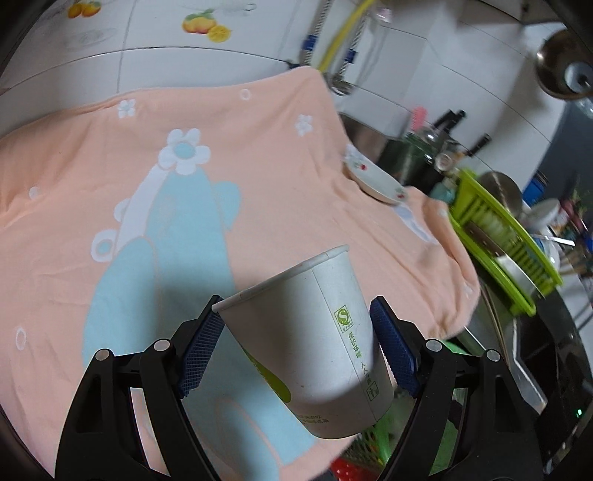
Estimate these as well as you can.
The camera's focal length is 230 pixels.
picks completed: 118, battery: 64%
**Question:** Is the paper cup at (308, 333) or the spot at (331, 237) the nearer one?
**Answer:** Measured from the camera, the closer of the paper cup at (308, 333) and the spot at (331, 237) is the paper cup at (308, 333).

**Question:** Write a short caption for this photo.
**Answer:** A gripper holds a paper cup in front of a pink cloth in a tiled kitchen.

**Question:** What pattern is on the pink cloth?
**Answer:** White flowers and a light blue shape

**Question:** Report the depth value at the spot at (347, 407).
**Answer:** From where the picture was taken, the spot at (347, 407) is about 7.5cm away.

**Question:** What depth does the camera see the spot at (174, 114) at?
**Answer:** The distance from the camera to the spot at (174, 114) is 30.9cm.

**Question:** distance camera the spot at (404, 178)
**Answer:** The depth of the spot at (404, 178) is 63.5cm.

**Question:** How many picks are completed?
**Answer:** 118 picks

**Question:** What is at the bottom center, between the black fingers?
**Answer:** It is a white paper cup with green printing.

